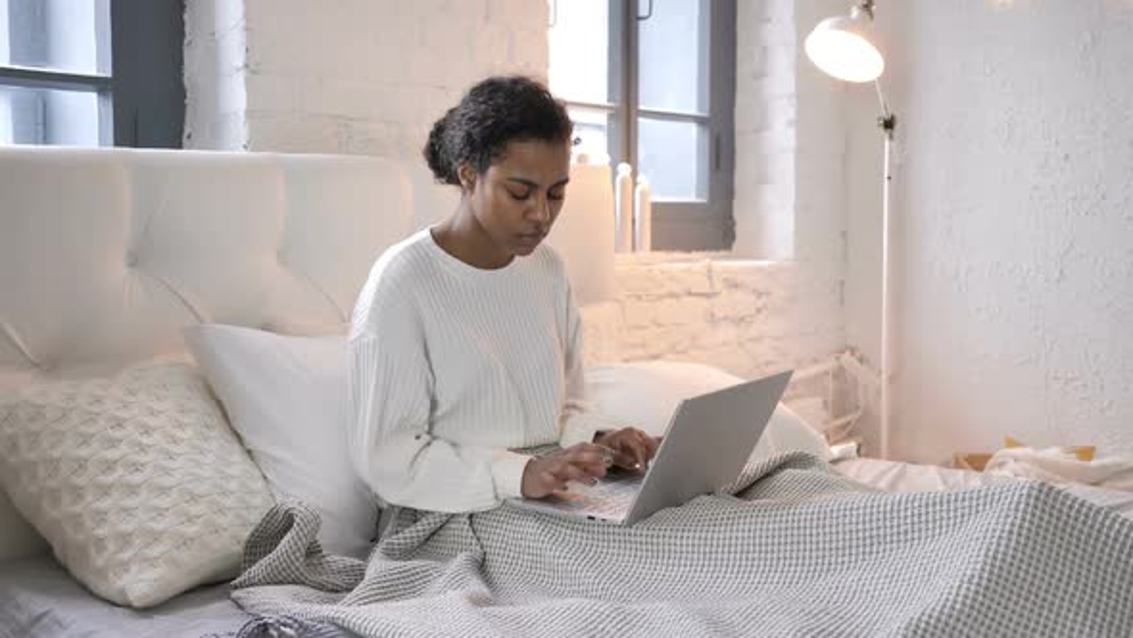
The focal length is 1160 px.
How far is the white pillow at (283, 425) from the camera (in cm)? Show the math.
Edge pixels: (287, 336), (330, 552)
True span ~ 30.9 cm
Apparent span = sqrt((330 - 287)**2 + (552 - 336)**2) = 220 px
Distance = focal length * true span / apparent span = 1160 * 30.9 / 220 = 162.9 cm
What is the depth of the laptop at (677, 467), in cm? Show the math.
Edge pixels: (552, 515), (792, 370)
True span ~ 34.4 cm
Apparent span = sqrt((792 - 552)**2 + (515 - 370)**2) = 280 px
Distance = focal length * true span / apparent span = 1160 * 34.4 / 280 = 142.5 cm
